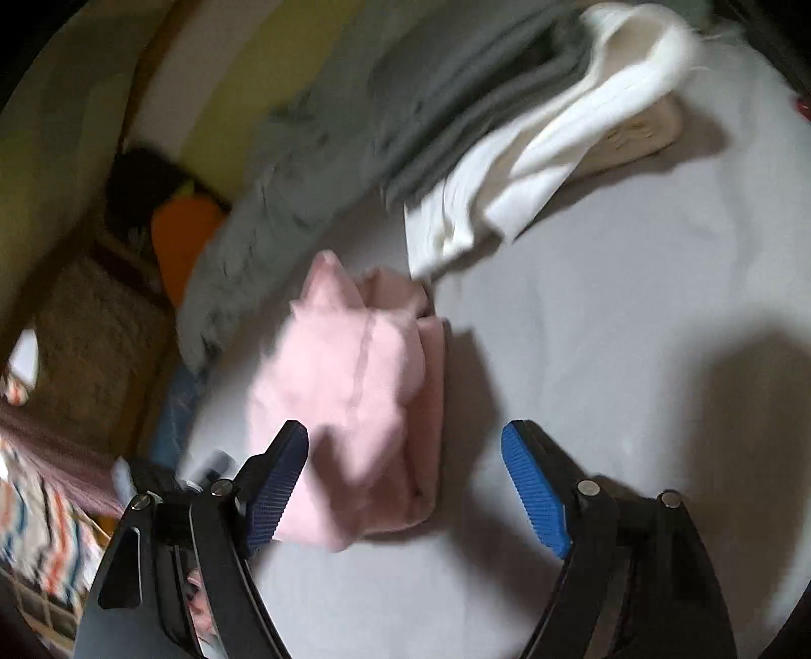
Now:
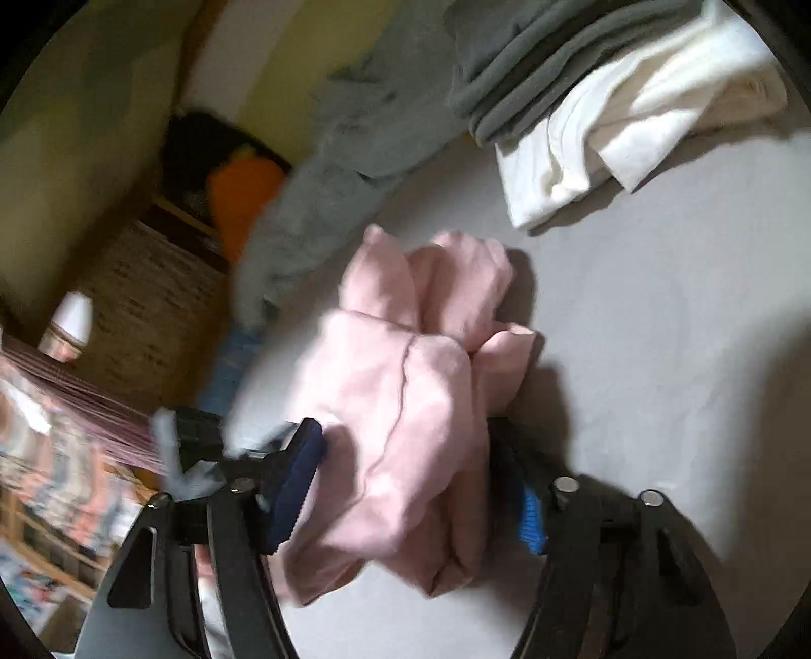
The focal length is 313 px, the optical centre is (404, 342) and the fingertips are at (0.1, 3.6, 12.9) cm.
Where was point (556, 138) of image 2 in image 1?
[449, 201]
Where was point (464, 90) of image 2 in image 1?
[376, 159]
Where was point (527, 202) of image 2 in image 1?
[424, 257]
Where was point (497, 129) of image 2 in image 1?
[403, 190]
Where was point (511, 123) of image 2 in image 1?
[413, 186]
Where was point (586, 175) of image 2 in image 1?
[471, 232]
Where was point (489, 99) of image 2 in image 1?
[397, 165]
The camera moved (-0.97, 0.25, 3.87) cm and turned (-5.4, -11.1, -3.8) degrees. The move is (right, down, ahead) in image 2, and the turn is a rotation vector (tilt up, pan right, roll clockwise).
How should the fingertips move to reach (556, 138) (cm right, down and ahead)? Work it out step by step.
Same point in image 1: (449, 201)
Lens distortion: too large to triangulate
Depth ~ 11.1 cm
Right of the camera ~ 7.2 cm
Down from the camera ~ -9.6 cm
Offset = (right, down, depth) - fingertips = (7.2, -9.6, 11.1) - (0.1, 3.6, 12.9) = (7.1, -13.2, -1.8) cm
Would closing now pinch that exact spot? no
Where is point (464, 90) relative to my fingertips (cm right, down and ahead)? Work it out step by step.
Same point in image 1: (376, 159)
Lens distortion: too large to triangulate
Depth ~ 12.4 cm
Right of the camera ~ 3.2 cm
Down from the camera ~ -13.5 cm
Offset = (right, down, depth) - fingertips = (3.2, -13.5, 12.4) - (0.1, 3.6, 12.9) = (3.1, -17.1, -0.5) cm
Would closing now pinch that exact spot? no
